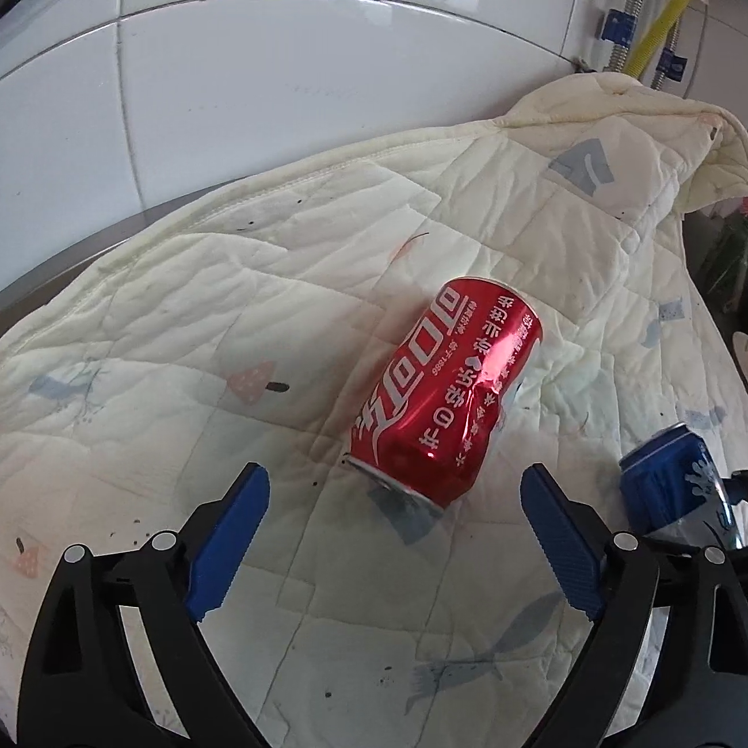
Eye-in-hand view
Query: Is the dented red cola can more than 20 mm in width?
[a] No [b] Yes
Result: b
Query: I need the actual distance from the dented red cola can at (445,397) to the quilted cream cloth at (220,300), not the on-screen one.
[a] 200 mm [b] 118 mm
Result: b
Query: How far is the dented red cola can from where the picture was taken?
[a] 294 mm [b] 143 mm [c] 422 mm [d] 205 mm
Result: b
